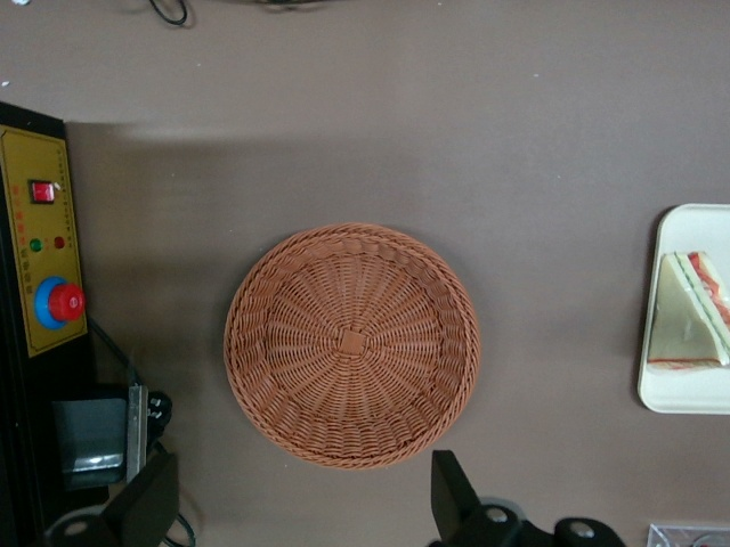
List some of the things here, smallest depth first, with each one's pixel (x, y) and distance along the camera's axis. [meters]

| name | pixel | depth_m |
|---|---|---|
| black yellow control box | [47, 353] | 0.475 |
| sandwich | [690, 329] | 0.527 |
| white rectangular plate | [687, 228] | 0.534 |
| round brown wicker basket | [350, 345] | 0.550 |

